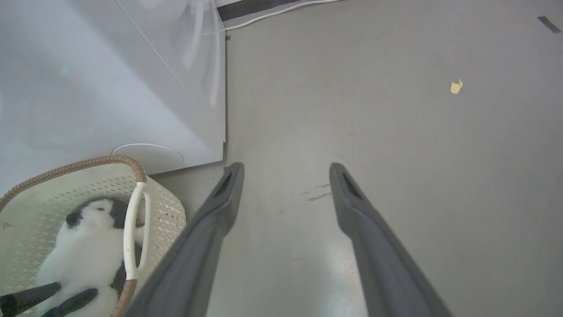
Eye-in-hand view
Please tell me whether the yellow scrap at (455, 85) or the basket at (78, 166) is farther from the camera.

yellow scrap

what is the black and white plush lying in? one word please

basket

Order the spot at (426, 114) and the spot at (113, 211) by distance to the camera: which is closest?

spot at (113, 211)

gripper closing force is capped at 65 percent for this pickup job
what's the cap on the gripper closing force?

65 percent

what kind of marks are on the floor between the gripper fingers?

dark scuff marks

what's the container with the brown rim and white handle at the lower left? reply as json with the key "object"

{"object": "basket"}

